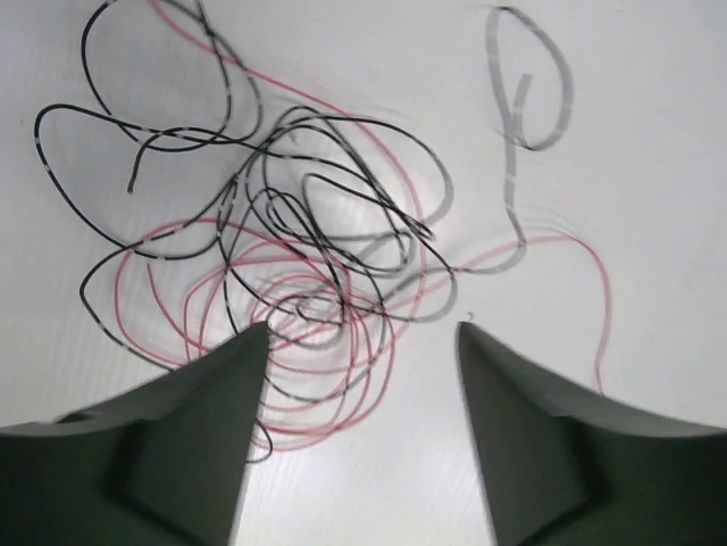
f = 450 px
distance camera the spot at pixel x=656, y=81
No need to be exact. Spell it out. Two hundred fifty-two millimetres.
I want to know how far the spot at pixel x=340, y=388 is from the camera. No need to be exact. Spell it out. Two hundred fifty-nine millimetres.
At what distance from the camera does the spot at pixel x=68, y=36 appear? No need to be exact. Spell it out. One hundred sixty-eight millimetres.
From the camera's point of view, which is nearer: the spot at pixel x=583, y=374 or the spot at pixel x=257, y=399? The spot at pixel x=257, y=399.
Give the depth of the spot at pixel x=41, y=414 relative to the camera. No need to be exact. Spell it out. Two hundred twelve millimetres.
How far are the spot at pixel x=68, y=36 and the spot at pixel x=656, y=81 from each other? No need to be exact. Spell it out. Two hundred ninety-two millimetres.
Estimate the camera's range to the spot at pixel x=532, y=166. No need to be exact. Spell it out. Two hundred forty-six millimetres.
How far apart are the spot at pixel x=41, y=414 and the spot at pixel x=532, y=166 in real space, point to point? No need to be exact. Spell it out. Two hundred eighty-one millimetres.
